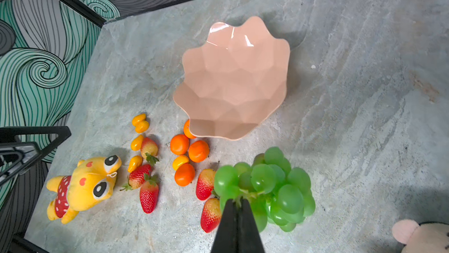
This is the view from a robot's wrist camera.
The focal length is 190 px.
1. From the camera's view, to catch the strawberry at (204, 183) before it topples sideways into the plush doll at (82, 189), put the support on its left or right side?
left
2. In photo terms, if a rope tied to the plush doll is pulled leftwards, does the plush doll move toward the centre or away from the centre?
away from the centre
